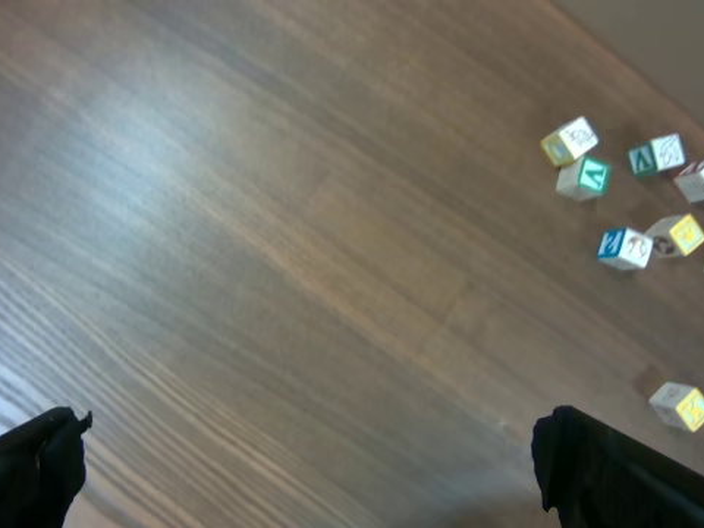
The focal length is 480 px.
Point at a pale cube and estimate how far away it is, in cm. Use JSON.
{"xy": [678, 402], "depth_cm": 44.2}
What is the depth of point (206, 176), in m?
0.419
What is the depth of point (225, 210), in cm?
41.9
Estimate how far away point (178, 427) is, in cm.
40.0
